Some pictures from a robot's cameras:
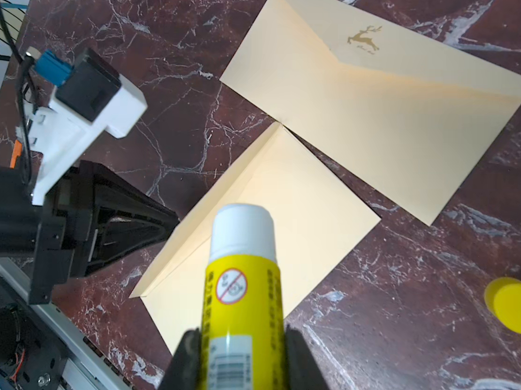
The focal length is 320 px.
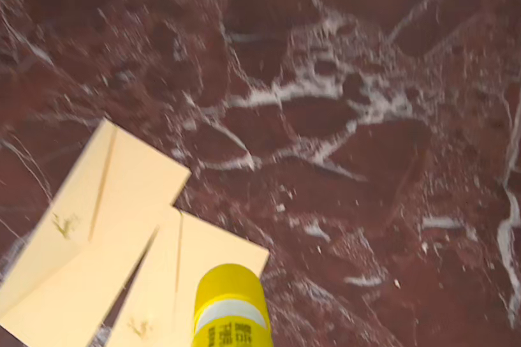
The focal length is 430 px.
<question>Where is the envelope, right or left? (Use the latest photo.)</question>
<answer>Left</answer>
